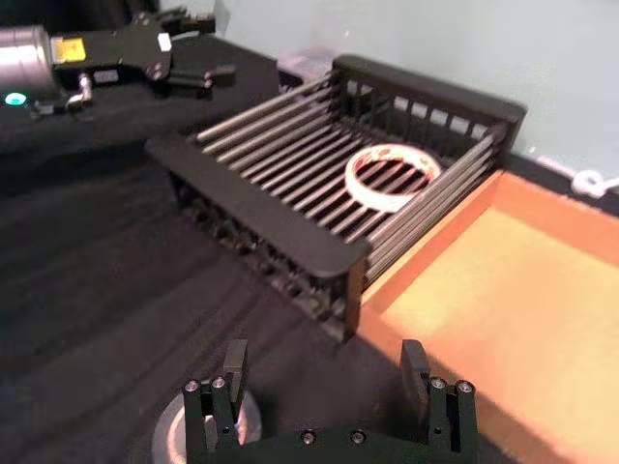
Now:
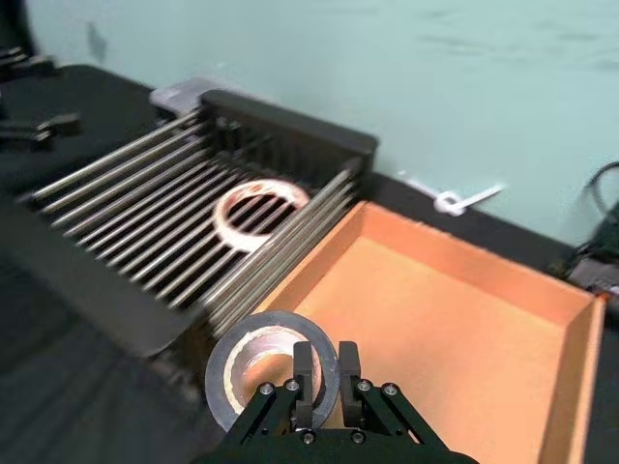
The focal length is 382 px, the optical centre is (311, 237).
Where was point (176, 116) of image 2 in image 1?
[302, 81]
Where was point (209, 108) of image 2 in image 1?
[341, 72]
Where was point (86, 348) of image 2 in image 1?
[231, 279]
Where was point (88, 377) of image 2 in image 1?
[235, 304]
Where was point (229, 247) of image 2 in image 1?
[360, 205]
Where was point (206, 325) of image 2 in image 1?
[366, 261]
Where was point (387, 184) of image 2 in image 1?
[514, 160]
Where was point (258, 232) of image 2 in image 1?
[389, 192]
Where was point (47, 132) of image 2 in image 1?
[210, 82]
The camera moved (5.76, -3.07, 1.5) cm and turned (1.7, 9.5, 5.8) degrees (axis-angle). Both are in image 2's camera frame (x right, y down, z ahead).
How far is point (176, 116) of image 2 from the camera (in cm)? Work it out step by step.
In image 1: (302, 81)
Lens distortion: small
With the camera's turn undone = (302, 81) rotated by (-1.7, -9.5, -5.8) degrees = (223, 96)
Parallax in x = 223 - 176 = 47 px
Pixels from centre = 223 - 311 = -88 px
Depth = (focal length * move right - pixels from centre * move ahead) / parallax = (382 * 5.76 - (-88) * 1.5) / 47 = (2200.32 - (-132)) / 47 = 2332.32 / 47 = 49.6 cm
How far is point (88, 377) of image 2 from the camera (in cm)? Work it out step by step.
In image 1: (235, 304)
Lens distortion: small
With the camera's turn undone = (235, 304) rotated by (-1.7, -9.5, -5.8) degrees = (174, 330)
Parallax in x = 174 - 88 = 86 px
Pixels from centre = 174 - 311 = -137 px
Depth = (focal length * move right - pixels from centre * move ahead) / parallax = (382 * 5.76 - (-137) * 1.5) / 86 = (2200.32 - (-205.5)) / 86 = 2405.82 / 86 = 28.0 cm
